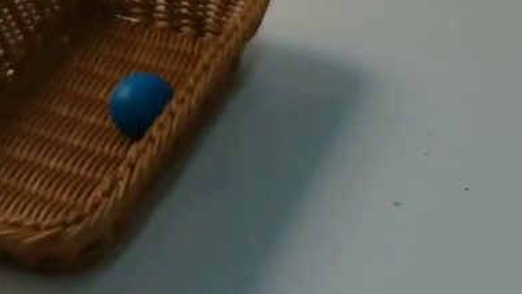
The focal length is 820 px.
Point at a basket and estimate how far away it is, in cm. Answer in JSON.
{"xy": [209, 70], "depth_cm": 54.3}
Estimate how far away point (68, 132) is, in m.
0.568
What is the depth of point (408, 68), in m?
0.643
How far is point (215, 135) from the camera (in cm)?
57.8
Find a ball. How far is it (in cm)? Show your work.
Location: (140, 103)
Endpoints: (116, 127), (158, 75)
Apparent size = √((158 − 116)² + (127 − 75)²) = 67 px
Physical size ≈ 4.6 cm
Distance = focal length × physical size ÷ apparent size = 820 × 4.6 ÷ 67 = 56.3 cm
